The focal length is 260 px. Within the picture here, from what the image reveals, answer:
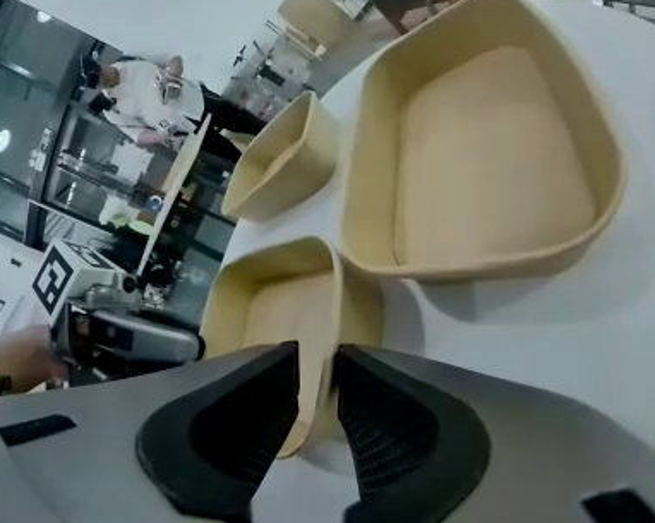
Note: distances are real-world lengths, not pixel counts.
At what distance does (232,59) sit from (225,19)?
1.721 ft

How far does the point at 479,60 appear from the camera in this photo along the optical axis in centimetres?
14.5

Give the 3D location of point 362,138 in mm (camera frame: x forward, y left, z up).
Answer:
(160, -24, 82)

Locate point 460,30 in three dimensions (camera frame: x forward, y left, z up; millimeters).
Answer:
(130, -96, 160)

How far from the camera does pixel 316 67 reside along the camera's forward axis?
2659 millimetres

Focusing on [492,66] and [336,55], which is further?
[336,55]

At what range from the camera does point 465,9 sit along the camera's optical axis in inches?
4.48

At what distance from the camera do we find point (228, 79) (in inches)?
105.92

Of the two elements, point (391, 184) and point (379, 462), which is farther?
point (391, 184)

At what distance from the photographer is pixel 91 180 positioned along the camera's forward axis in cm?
304.7

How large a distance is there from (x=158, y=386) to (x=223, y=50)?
3.780m

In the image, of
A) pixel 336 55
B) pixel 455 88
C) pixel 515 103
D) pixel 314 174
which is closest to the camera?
pixel 515 103

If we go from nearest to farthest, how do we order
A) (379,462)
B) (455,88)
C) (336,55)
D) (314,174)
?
(379,462)
(455,88)
(314,174)
(336,55)

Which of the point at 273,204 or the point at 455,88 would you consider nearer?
the point at 455,88

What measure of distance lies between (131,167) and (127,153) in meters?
0.216

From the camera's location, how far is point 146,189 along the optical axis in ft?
11.294

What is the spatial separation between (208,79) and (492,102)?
3.670 metres

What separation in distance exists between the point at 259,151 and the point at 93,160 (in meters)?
4.460

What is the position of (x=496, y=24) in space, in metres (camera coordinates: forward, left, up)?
(0.114, -0.116, 0.154)

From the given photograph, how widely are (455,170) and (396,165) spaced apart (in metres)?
0.045

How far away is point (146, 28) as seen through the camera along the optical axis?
6.595ft

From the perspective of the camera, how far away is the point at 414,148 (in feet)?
0.571

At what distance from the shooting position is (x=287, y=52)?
255.9 centimetres
